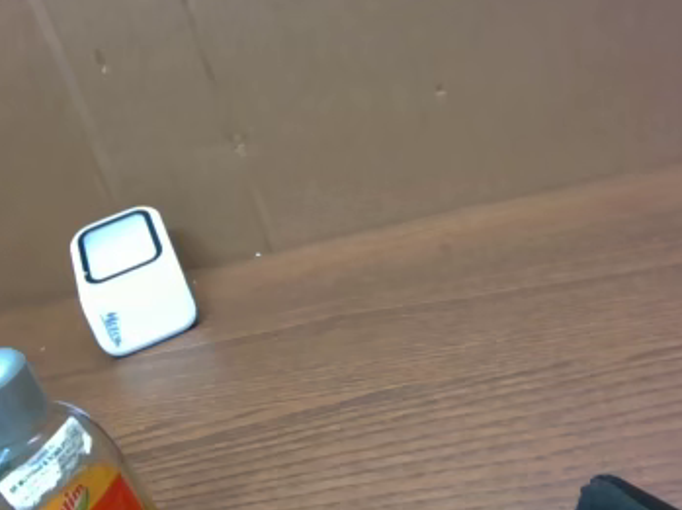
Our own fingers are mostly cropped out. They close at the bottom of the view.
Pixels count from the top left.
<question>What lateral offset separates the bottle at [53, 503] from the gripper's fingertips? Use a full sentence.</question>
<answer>The lateral move that lines the hand up with the bottle at [53, 503] is 7.8 cm to the left.</answer>
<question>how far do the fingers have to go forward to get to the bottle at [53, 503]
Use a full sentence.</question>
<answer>Projected onto the approach axis, the distance from the fingertips to the bottle at [53, 503] comes to 9.8 cm.</answer>
